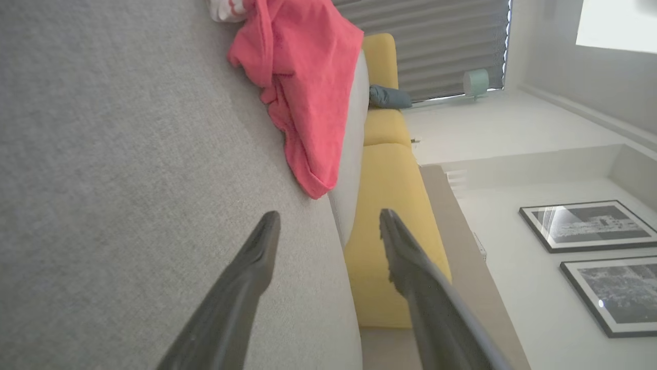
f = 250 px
### Distance between point x=533, y=224 and point x=462, y=96 please
Give it in m. Digits only.
2.43

### How far from the camera would you say point x=533, y=224 is (m)? Digits only.
1.57

### Point x=165, y=264 — depth (m)? Digits only.
0.14

### Depth to point x=308, y=71, please. Give it in m. Digits only.
0.21

### What's farther from the viewpoint: point x=576, y=128 or point x=71, y=341?
point x=576, y=128

### Point x=462, y=96 or point x=507, y=110, farther from camera?
point x=462, y=96

